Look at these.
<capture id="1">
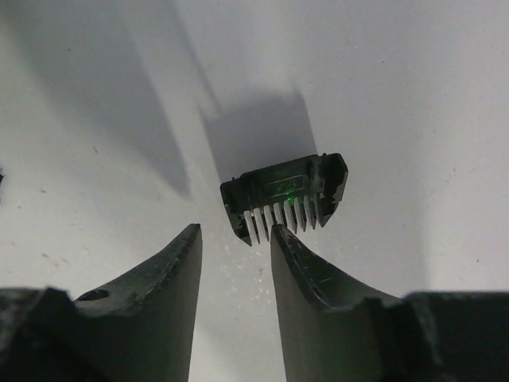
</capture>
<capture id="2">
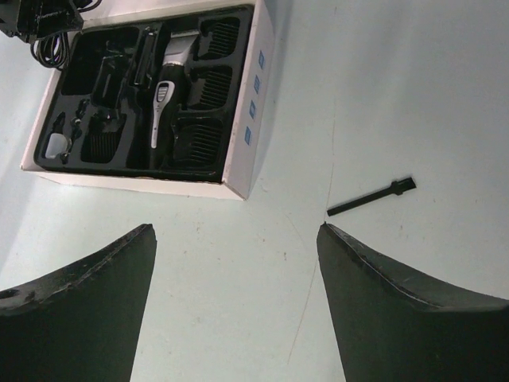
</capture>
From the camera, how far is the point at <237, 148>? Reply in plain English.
Around 31.6 centimetres.
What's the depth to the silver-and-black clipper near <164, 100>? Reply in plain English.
It's 36.3 centimetres away.
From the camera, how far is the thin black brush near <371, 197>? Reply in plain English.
Maybe 31.5 centimetres.
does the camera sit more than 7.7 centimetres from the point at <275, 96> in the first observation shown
yes
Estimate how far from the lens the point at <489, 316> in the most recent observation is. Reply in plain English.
Roughly 5.1 centimetres.
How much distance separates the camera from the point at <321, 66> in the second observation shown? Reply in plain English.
Estimated at 37.3 centimetres.
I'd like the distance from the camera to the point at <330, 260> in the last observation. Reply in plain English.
The depth is 13.2 centimetres.
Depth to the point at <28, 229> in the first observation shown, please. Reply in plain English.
The point at <28, 229> in the first observation shown sits about 14.9 centimetres away.
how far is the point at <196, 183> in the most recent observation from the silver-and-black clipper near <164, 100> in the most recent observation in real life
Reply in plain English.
About 11.3 centimetres.
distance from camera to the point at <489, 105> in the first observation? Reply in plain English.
The point at <489, 105> in the first observation sits about 16.0 centimetres away.
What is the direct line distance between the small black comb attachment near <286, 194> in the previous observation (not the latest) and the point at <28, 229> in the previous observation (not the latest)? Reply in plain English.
11.7 centimetres
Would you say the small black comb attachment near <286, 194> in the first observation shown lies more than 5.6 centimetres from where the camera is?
yes
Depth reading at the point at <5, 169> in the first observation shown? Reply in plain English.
Roughly 13.4 centimetres from the viewpoint.
